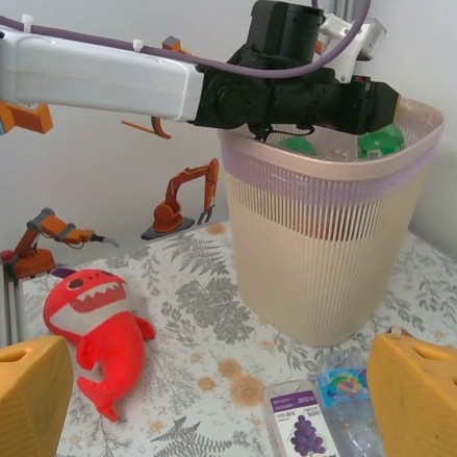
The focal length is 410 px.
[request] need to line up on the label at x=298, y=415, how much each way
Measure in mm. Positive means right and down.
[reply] (89, 338)
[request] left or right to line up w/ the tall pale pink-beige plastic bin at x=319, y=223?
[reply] right
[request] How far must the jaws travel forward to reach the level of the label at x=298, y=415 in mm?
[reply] 235
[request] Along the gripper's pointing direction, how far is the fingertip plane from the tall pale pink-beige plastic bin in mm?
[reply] 335
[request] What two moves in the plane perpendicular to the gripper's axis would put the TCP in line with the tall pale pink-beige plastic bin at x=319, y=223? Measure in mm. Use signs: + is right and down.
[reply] (113, 148)
